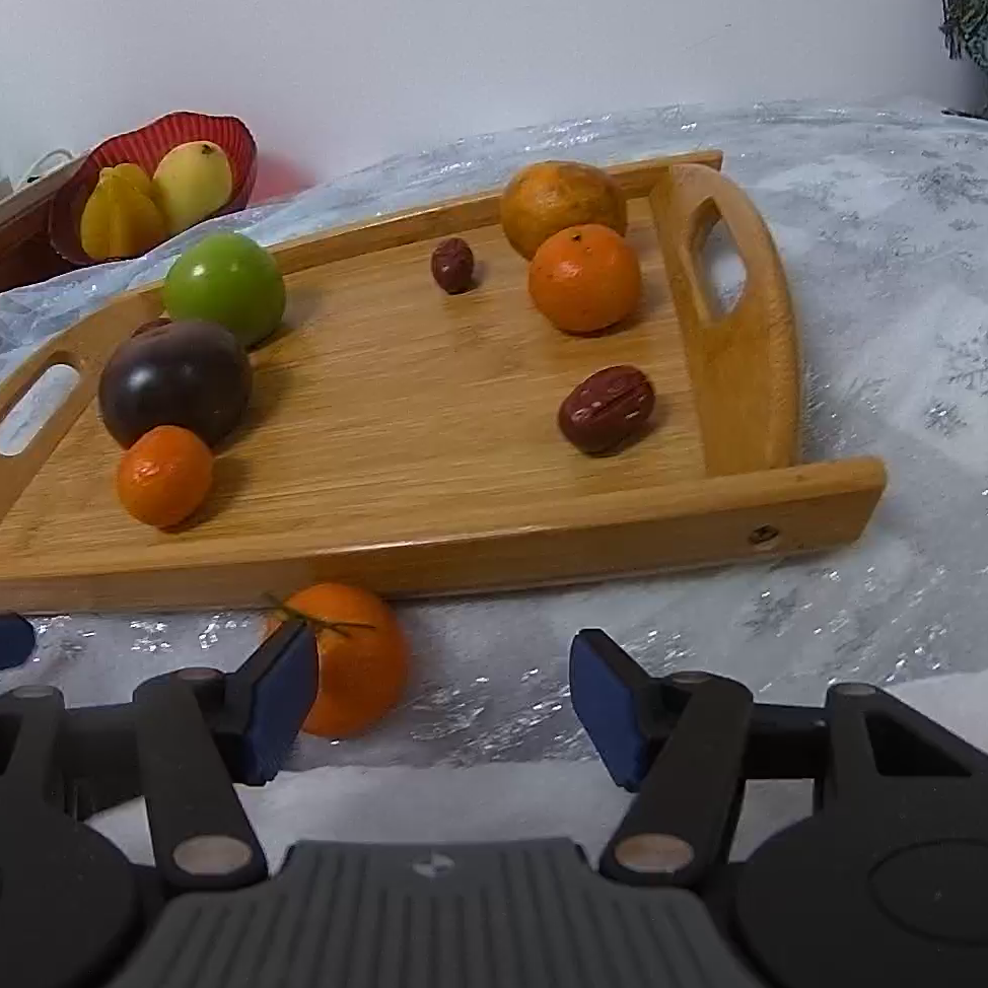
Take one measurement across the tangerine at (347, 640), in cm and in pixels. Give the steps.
Real size ≈ 3.9 cm
Endpoints: (339, 582), (362, 733)
Size in pixels = √((362 − 339)² + (733 − 582)²) = 153 px
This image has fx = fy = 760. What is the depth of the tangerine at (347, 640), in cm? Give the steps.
Depth = focal length × real size ÷ size in pixels = 760 × 3.9 ÷ 153 = 19.4 cm
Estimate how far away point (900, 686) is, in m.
0.14
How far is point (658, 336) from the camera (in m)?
0.26
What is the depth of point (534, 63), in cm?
67.0
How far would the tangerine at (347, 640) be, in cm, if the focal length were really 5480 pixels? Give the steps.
Depth = focal length × real size ÷ size in pixels = 5480 × 3.9 ÷ 153 = 139.7 cm
